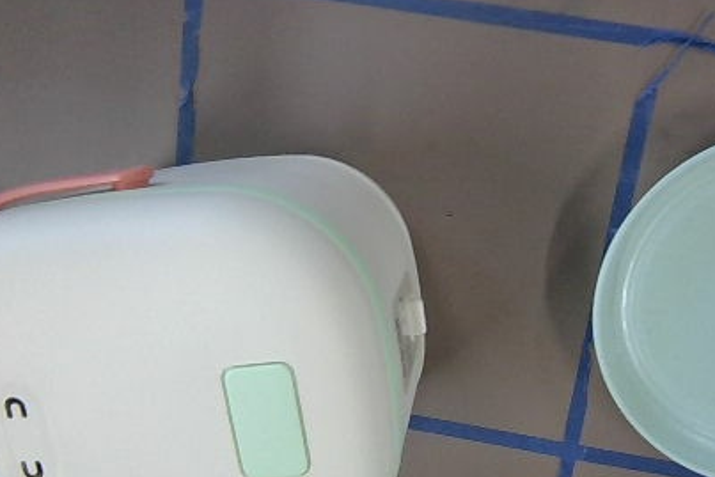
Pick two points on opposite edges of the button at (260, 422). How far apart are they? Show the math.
Physical size ≈ 2.5 cm
Edges: (233, 427), (301, 415)
Apparent size = sqrt((301 - 233)^2 + (427 - 415)^2) = 69 px
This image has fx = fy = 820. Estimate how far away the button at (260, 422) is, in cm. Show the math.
Depth = focal length * physical size / apparent size = 820 * 2.5 / 69 = 29.7 cm
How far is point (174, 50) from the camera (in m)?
0.45
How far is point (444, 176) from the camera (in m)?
0.45
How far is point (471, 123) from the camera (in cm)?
44.1
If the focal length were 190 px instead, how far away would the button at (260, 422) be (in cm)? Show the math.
Depth = focal length * physical size / apparent size = 190 * 2.5 / 69 = 6.9 cm
